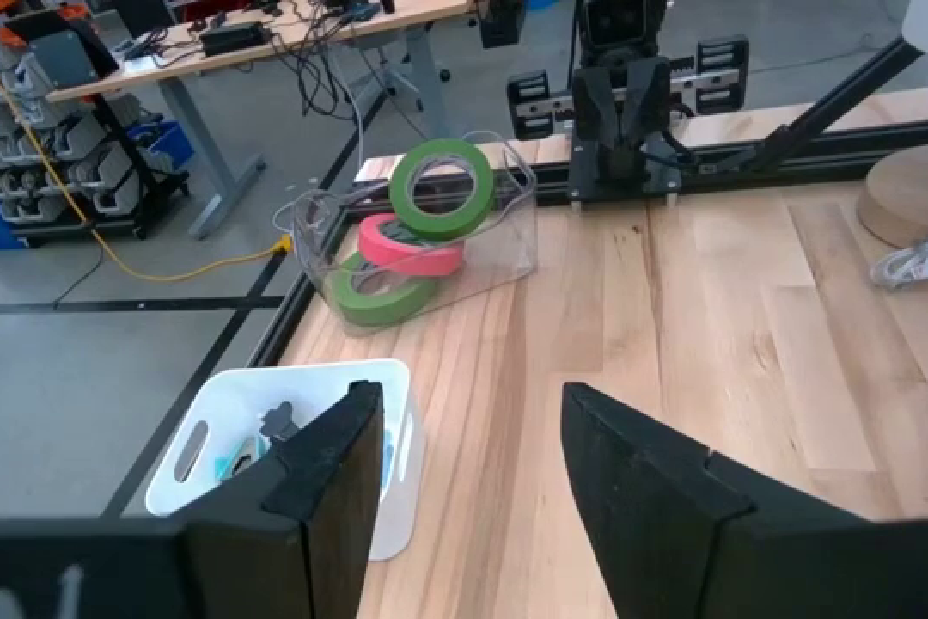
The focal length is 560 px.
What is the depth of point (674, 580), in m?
0.07
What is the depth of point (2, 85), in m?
2.33
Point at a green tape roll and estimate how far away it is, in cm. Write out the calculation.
Pixel: (445, 226)
Edge pixels: (390, 189), (494, 189)
Size in the image = 494 − 390 = 104 px
Real size ≈ 11.8 cm
Depth = focal length × real size ÷ size in the image = 560 × 11.8 ÷ 104 = 63.5 cm
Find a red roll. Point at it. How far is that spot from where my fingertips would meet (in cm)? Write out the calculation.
Where the fingertips would meet: at (477, 411), depth ≈ 11.0 cm
Red roll: at (392, 248), depth ≈ 59.2 cm
Forward = object depth − fingertip depth = 59.2 − 11.0 = 48.2 cm
Right of the fingertips ≈ -4.5 cm
Down from the fingertips ≈ -8.9 cm
Total distance = √(forward² + right² + down²) = √(48.2² + (-4.5)² + (-8.9)²) = 49.2 cm
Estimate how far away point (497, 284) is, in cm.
61.3
